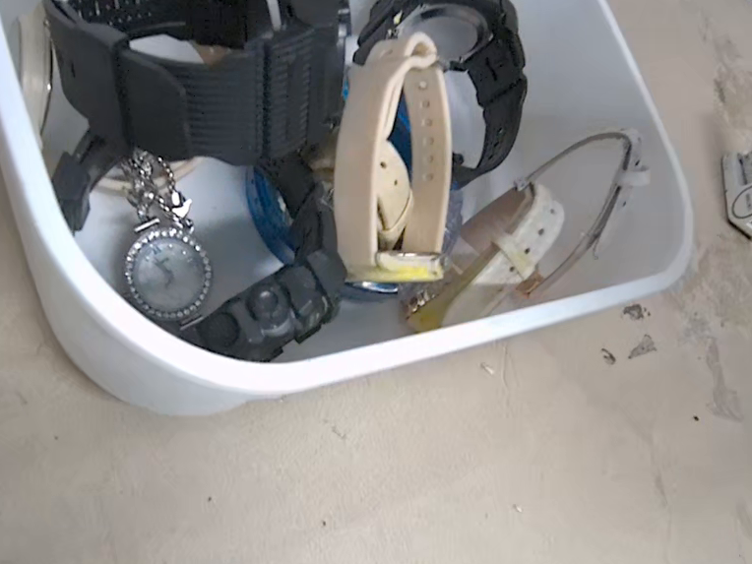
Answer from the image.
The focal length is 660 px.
- Suppose the robot picks up the tan watch at pixel (389, 199), then the black-strapped watch at pixel (244, 108). Which way does its hand move between the picks, left or right?
- Left
- Which side of the tan watch at pixel (389, 199), left or right as the camera sees it, would you poke so that it slides farther from the black-strapped watch at pixel (244, 108)?
- Left
